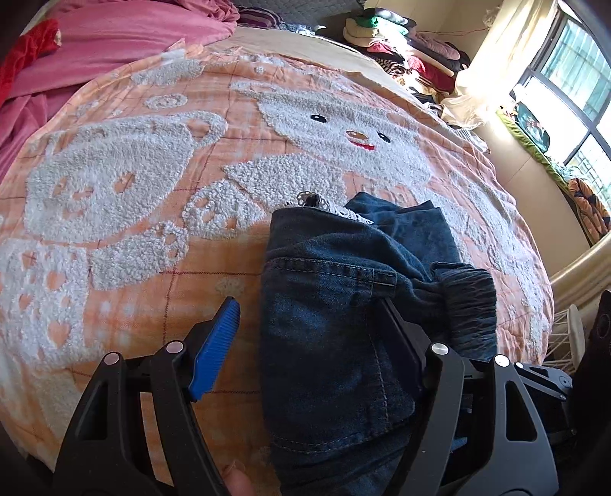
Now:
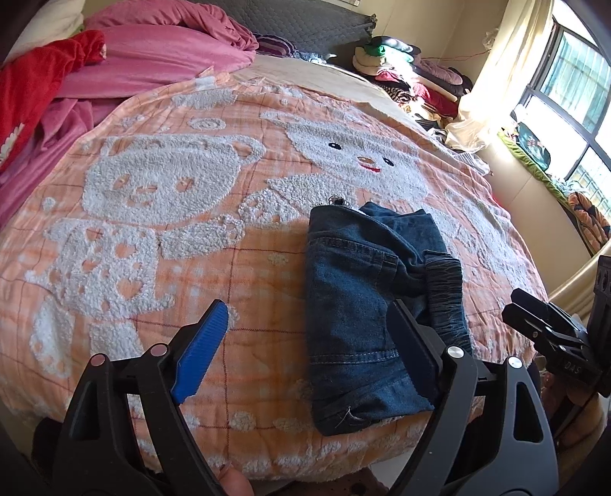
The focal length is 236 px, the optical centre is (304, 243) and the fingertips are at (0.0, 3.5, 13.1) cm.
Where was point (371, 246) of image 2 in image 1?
[353, 263]
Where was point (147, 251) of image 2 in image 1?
[78, 279]
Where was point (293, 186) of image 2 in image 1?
[258, 173]
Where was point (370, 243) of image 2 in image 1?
[354, 259]
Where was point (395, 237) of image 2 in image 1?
[392, 248]
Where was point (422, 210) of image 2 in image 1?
[428, 202]
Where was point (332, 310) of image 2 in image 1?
[299, 366]
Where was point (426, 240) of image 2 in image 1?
[435, 245]
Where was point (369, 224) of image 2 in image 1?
[354, 231]
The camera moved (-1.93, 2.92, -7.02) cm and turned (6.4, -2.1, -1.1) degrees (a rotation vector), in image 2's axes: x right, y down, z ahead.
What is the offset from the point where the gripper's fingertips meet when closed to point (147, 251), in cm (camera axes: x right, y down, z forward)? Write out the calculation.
Same point in image 1: (78, 279)
Lens distortion: too large to triangulate
Depth ≈ 18.2 cm
Right of the camera ≈ -14.4 cm
Down from the camera ≈ 0.7 cm
From the fingertips = (right, down, depth) - fingertips = (-14.4, 0.7, 18.2) - (0.0, 3.5, 13.1) = (-14.4, -2.8, 5.1) cm
Between the fingers? no
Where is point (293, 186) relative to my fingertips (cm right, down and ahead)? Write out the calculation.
Same point in image 1: (258, 173)
Lens distortion: small
Without the rotation = (258, 173) rotated by (-6.4, 2.1, 1.1) degrees = (269, 200)
Shift in x = 269 - 293 = -24 px
Pixels from centre = 269 - 304 = -35 px
Depth = (focal length × move right - pixels from centre × move ahead) / shift = (236 × (-1.93) - (-35) × (-7.02)) / (-24) = (-455.48 - 245.7) / (-24) = -701.18 / (-24) = 29.2 cm
Right of the camera ≈ -1.5 cm
Down from the camera ≈ -7.2 cm
From the fingertips = (right, down, depth) - fingertips = (-1.5, -7.2, 29.2) - (0.0, 3.5, 13.1) = (-1.5, -10.7, 16.1) cm
Between the fingers? no
